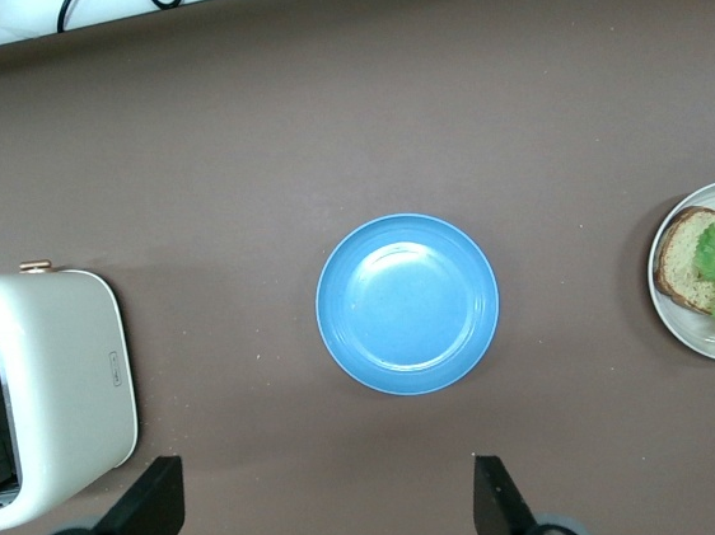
1. Which way must the camera pan, right or left, for the white toaster to arrive at the middle of the frame?
left
2. If the white toaster were shoved to the left across the picture, would it head toward the middle or the edge?
the edge
